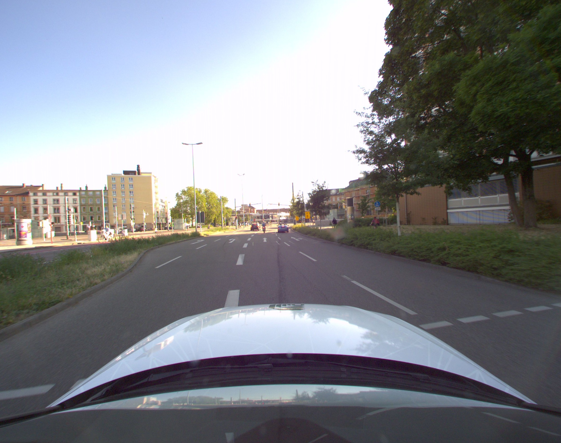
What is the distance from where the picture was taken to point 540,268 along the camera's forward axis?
4.30 meters

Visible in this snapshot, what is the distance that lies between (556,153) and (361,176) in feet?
21.5

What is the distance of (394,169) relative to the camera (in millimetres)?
8600

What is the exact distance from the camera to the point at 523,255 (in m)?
4.85

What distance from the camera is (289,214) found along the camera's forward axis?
4380 centimetres

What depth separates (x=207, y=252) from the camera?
12.1 m

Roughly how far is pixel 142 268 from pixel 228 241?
38.0 feet

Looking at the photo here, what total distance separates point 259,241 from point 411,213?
21.7 metres

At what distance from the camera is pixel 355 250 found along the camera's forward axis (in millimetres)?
11214

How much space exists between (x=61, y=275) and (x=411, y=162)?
1258 centimetres

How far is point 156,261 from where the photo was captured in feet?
31.3

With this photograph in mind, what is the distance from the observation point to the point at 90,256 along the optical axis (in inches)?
421

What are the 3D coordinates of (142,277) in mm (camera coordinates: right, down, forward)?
(-4174, 1652, 6638)

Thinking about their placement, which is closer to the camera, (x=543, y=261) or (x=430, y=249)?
(x=543, y=261)

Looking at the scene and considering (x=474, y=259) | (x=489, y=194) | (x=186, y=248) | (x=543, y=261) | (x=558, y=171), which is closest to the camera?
(x=543, y=261)

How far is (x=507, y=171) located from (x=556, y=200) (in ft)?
40.2

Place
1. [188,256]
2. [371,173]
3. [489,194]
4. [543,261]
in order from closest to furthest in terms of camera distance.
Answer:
[543,261] < [371,173] < [188,256] < [489,194]

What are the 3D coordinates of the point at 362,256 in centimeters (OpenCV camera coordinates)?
(350, 148, 922)

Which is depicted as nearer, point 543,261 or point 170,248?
point 543,261

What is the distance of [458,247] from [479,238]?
1.68 ft

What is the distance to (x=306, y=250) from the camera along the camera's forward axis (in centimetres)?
1173

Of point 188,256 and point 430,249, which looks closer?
point 430,249

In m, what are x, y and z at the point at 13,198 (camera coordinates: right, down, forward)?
(-95.50, -8.22, 79.22)
